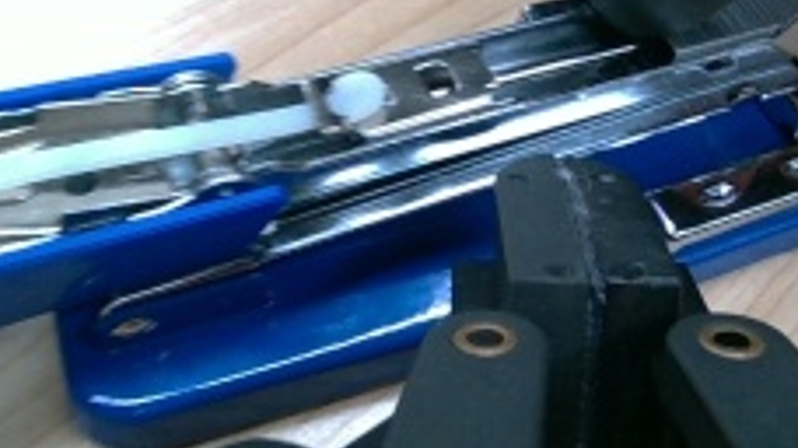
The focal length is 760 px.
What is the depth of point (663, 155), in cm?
12.1
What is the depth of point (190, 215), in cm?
8.7
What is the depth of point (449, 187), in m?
0.11
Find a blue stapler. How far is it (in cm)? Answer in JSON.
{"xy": [232, 222], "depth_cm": 9.0}
